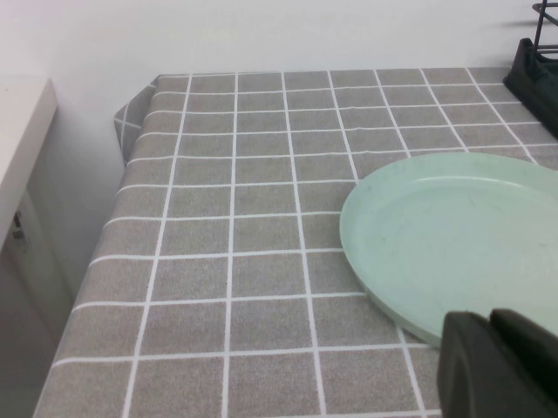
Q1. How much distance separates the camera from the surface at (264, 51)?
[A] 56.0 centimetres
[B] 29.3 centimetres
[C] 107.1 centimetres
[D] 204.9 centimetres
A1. A

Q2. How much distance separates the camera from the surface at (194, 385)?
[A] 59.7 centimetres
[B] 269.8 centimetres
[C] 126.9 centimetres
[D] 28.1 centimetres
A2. D

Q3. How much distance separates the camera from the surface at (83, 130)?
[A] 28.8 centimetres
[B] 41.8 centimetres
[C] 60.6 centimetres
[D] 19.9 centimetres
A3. C

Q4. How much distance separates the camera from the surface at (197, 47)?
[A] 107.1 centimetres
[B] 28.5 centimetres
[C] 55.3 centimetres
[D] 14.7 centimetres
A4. C

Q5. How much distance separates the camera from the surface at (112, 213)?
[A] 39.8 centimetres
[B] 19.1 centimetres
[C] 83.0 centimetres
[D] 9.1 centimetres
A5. A

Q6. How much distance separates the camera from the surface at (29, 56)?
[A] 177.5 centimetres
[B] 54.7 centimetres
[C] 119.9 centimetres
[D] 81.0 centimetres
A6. B

